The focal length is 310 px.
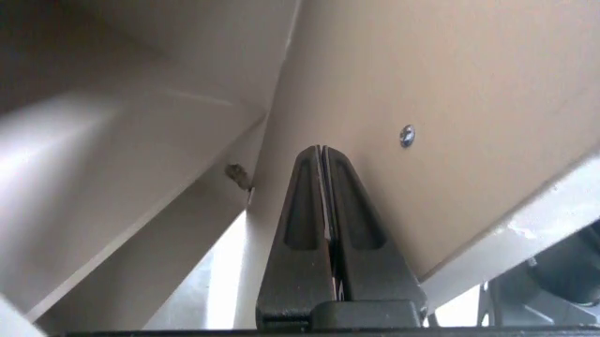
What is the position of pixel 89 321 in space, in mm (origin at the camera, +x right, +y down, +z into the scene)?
(-350, 248, 506)

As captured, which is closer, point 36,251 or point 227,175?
point 36,251

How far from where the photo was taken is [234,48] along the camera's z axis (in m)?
0.492

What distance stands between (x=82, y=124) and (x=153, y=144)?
0.091 meters

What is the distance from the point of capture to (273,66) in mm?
486

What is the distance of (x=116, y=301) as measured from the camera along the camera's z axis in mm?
538

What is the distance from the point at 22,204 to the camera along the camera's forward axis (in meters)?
0.316

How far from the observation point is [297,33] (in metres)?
0.426

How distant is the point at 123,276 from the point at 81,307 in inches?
2.97

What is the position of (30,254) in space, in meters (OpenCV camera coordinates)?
(-0.258, 0.078, 0.292)

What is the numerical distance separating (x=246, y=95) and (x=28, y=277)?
1.250ft

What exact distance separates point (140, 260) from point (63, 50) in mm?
385

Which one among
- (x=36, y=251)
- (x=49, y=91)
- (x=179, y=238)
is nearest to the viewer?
(x=36, y=251)

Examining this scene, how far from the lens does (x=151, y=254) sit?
0.607 meters

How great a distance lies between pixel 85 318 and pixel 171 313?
0.569 ft

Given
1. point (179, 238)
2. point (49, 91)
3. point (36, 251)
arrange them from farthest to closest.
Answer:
point (179, 238), point (49, 91), point (36, 251)

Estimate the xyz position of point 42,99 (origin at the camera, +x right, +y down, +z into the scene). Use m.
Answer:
(-0.340, -0.096, 0.402)

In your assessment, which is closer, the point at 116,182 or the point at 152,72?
the point at 116,182

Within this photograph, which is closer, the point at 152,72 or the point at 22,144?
the point at 22,144

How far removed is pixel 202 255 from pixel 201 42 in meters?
0.410

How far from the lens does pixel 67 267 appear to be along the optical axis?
29.7 cm

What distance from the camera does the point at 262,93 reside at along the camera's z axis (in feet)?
1.723

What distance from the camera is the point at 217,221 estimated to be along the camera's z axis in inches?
27.61
